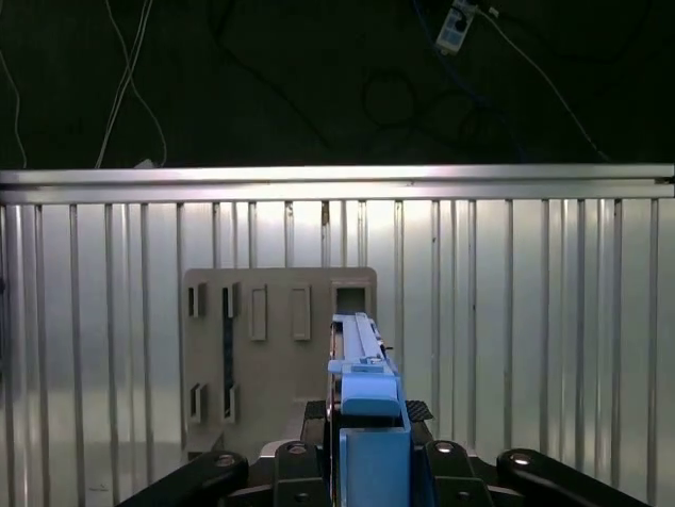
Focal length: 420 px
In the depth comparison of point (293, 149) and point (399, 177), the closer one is point (399, 177).
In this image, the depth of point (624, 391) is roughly 0.5 meters.
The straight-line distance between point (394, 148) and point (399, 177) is 0.8 meters.
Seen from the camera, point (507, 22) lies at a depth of 1.3 meters.
